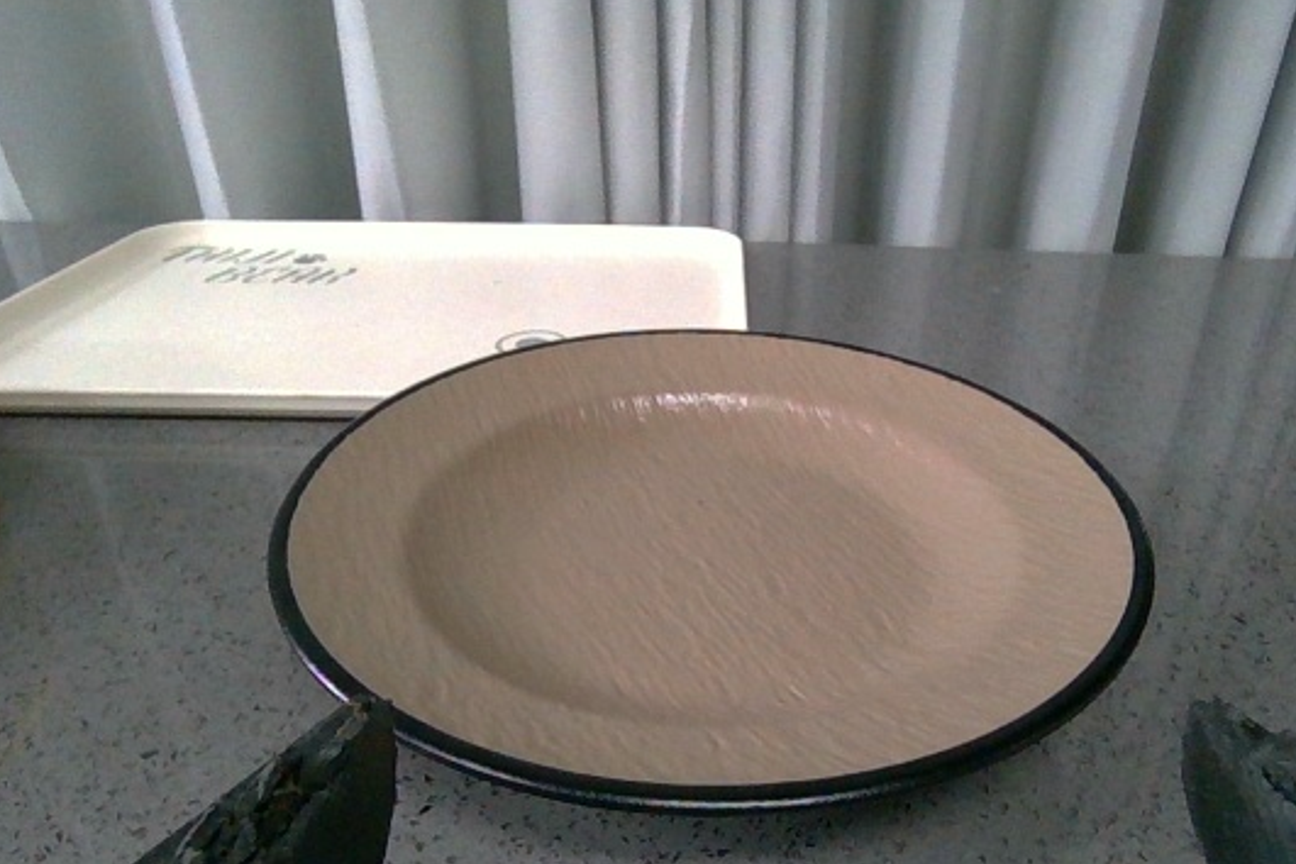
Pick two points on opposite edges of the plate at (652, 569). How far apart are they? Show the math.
Physical size: about 20.6 cm
Edge pixels: (272, 569), (1150, 569)
Apparent size = 1150 - 272 = 878 px
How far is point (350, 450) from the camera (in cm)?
27.9
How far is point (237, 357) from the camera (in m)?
0.470
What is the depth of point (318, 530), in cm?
24.6
